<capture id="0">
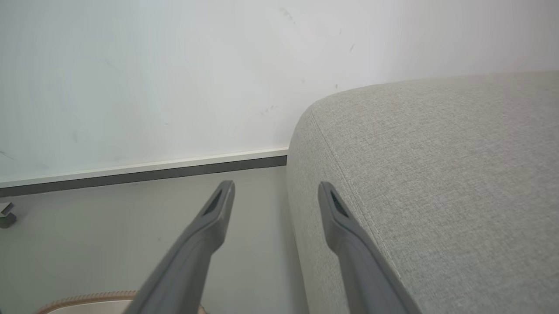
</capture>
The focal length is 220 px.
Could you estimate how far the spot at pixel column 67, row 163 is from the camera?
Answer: Depth: 64.1 cm.
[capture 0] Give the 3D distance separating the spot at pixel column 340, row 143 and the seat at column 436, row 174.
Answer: I'd say 10.1 cm.
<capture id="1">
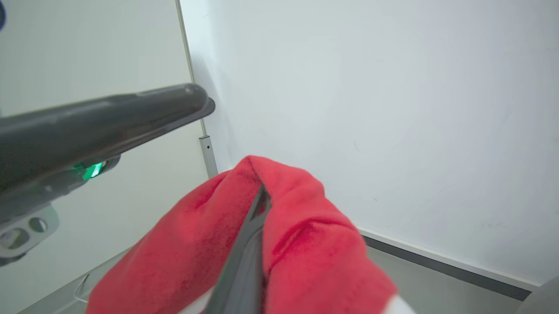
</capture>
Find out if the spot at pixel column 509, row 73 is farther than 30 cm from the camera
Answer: yes
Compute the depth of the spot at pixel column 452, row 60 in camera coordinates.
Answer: Looks like 44.1 cm.
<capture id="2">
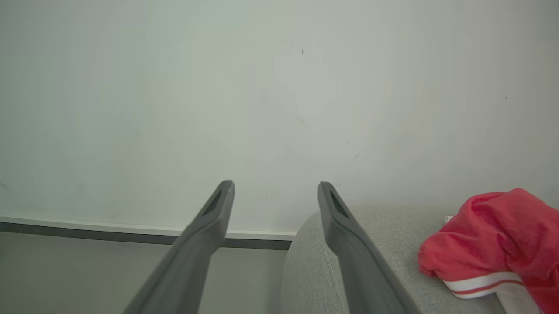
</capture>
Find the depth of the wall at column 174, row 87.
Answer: Somewhere near 50.0 cm.
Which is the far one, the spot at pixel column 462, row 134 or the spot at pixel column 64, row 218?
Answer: That's the spot at pixel column 64, row 218.
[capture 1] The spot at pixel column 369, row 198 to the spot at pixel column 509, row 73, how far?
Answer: It comes to 44.7 cm.
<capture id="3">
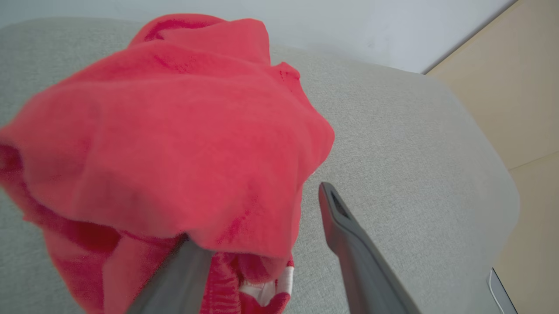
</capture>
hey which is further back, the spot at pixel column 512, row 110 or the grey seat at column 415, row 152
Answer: The spot at pixel column 512, row 110, it's more distant.
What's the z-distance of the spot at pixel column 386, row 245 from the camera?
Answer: The depth is 21.8 cm.
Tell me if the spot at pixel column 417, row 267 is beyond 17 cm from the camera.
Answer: yes
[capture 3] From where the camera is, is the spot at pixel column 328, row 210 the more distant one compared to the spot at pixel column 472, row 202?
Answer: no
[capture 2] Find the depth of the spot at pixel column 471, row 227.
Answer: It's roughly 21.3 cm from the lens.
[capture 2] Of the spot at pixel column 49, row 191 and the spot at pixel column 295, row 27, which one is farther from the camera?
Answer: The spot at pixel column 49, row 191 is further.
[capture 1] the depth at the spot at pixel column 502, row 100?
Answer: Depth: 41.3 cm.
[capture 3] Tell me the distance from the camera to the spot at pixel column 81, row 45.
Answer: Approximately 21.2 cm.
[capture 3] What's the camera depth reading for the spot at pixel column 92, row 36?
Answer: I'd say 22.2 cm.
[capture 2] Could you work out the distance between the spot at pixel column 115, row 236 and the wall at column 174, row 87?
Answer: Approximately 52.4 cm.
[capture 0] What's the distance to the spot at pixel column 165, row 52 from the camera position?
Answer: 48.1 cm.
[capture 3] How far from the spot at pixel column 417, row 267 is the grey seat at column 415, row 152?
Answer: It comes to 17.1 cm.
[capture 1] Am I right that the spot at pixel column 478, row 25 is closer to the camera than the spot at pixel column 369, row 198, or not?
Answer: yes
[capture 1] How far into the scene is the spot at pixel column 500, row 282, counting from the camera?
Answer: Estimated at 53.1 cm.
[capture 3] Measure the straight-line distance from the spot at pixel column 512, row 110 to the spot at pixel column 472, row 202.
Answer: The distance is about 66.2 cm.
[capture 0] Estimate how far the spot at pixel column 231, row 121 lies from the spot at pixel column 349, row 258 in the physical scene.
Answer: 58.7 cm or so.
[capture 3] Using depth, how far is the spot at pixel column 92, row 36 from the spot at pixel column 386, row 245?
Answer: My estimate is 38.8 cm.
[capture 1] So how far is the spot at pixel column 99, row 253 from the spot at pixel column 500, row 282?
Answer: That's roughly 116.0 cm.
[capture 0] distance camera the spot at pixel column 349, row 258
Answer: Close to 7.1 cm.
